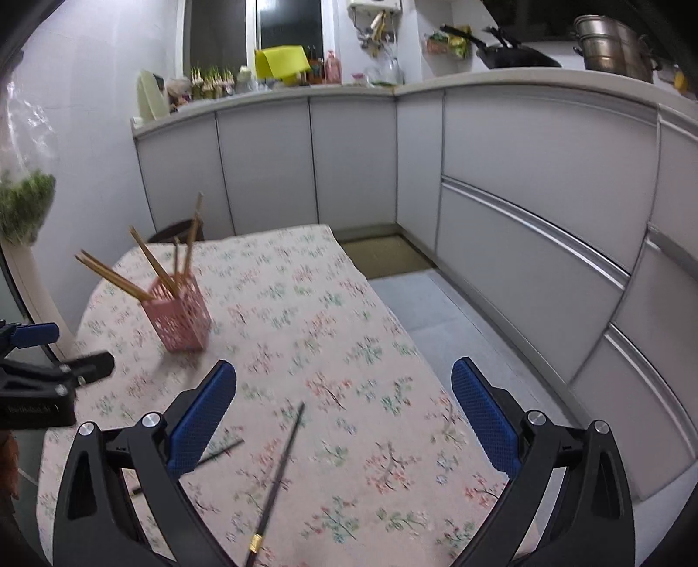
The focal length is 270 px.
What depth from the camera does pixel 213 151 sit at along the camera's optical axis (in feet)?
3.053

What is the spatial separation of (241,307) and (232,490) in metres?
0.303

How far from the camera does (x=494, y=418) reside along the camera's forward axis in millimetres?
70

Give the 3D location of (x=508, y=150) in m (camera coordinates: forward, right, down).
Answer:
(0.534, 0.425, -0.362)

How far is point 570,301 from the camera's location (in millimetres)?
451

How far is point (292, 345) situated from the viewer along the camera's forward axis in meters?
0.360

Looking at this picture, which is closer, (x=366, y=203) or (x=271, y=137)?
(x=271, y=137)

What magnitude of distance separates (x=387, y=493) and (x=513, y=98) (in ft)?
2.626

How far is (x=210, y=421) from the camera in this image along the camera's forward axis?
0.258ft

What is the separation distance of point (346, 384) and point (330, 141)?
106.5cm

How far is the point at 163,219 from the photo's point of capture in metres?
1.014

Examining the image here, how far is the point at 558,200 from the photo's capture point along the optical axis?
43.3 cm

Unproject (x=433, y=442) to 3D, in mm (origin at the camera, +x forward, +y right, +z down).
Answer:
(229, 89, 153)

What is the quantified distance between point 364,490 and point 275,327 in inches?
10.43

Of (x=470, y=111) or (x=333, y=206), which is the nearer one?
(x=470, y=111)

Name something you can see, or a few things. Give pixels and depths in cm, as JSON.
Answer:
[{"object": "black chopstick", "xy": [279, 476], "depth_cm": 20.8}]

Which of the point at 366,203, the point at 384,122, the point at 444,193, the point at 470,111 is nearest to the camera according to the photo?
the point at 470,111

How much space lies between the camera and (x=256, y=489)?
0.193 metres
